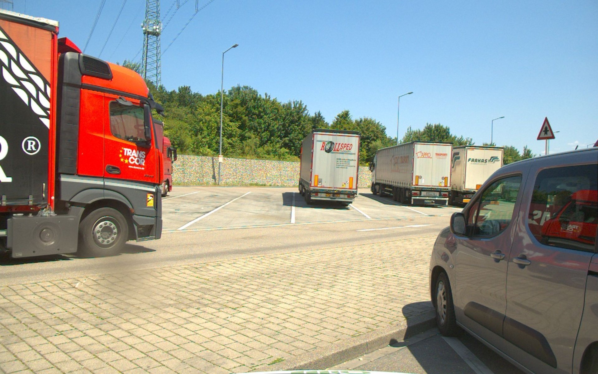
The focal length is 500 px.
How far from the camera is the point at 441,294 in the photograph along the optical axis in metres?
5.62

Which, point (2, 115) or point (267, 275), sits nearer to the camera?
point (267, 275)

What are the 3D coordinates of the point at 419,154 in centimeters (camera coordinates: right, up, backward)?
(735, 180, -3206)

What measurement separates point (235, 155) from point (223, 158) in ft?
13.7

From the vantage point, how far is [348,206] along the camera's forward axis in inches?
1153

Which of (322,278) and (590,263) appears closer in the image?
(590,263)

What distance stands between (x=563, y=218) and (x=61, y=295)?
541cm

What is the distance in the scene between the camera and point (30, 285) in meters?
6.22

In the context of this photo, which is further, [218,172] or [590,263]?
[218,172]

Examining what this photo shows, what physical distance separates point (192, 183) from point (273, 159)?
41.5 ft

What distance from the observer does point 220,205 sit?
2525cm

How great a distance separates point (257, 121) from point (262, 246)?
152ft

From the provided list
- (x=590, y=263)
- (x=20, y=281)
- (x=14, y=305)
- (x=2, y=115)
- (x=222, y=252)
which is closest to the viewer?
(x=590, y=263)

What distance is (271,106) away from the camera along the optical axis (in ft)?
196

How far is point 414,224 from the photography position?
19.3 metres

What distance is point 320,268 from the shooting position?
26.8 ft

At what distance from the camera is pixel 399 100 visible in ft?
227

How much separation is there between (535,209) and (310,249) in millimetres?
6707

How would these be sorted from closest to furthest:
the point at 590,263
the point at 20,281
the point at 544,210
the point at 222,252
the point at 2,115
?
1. the point at 590,263
2. the point at 544,210
3. the point at 20,281
4. the point at 2,115
5. the point at 222,252

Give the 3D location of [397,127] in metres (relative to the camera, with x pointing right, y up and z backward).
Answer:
(12.85, 7.44, -69.15)

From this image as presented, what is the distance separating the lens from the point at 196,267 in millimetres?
7744

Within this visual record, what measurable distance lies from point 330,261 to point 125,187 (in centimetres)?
425

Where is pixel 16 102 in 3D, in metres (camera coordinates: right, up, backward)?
(-4.72, 1.28, -8.26)
